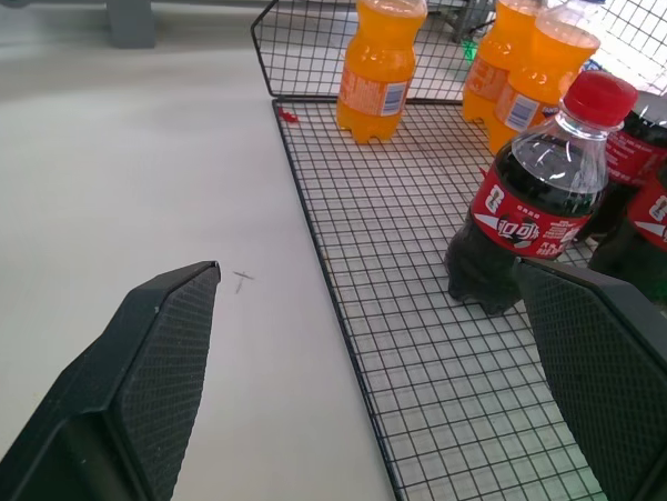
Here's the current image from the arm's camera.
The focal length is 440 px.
Between pixel (x=512, y=76) and pixel (x=431, y=256), the one that lies farther from the camera is pixel (x=512, y=76).
The estimated depth of pixel (x=629, y=329) from the camera is 3 inches.
Along the camera's viewing axis, pixel (x=213, y=201) is 13 inches out.
Straight-line distance, pixel (x=512, y=76) to pixel (x=431, y=256): 8 inches.
Looking through the camera, pixel (x=421, y=408) is about 10 inches away.
The camera's distance to pixel (x=157, y=213) comes out to 12 inches.
Looking through the camera, pixel (x=606, y=417) is about 3 inches away.
The Euclidean distance from pixel (x=629, y=329) to pixel (x=157, y=213) measures 12 inches.
